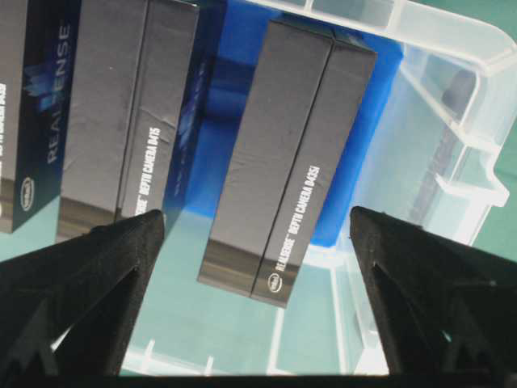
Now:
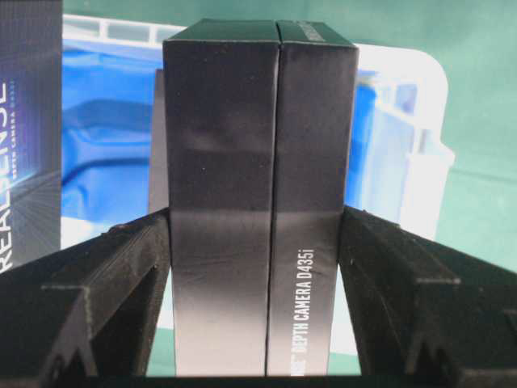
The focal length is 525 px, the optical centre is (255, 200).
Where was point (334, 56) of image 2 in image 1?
moved
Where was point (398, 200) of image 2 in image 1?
hidden
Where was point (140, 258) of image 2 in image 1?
on the gripper
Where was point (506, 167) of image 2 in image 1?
out of view
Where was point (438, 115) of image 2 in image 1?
[499, 129]
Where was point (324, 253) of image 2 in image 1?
moved
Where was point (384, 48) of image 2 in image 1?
[441, 10]
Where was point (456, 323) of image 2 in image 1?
on the gripper
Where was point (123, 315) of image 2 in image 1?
on the gripper
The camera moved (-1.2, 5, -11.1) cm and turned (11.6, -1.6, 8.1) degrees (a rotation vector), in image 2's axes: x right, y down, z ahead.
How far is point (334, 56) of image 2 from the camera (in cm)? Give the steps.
Same point in image 1: it moved, so can't triangulate
Depth ≈ 12.5 cm
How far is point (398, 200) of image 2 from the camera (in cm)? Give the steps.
Same point in image 1: hidden, so can't triangulate
Depth ≈ 32.8 cm
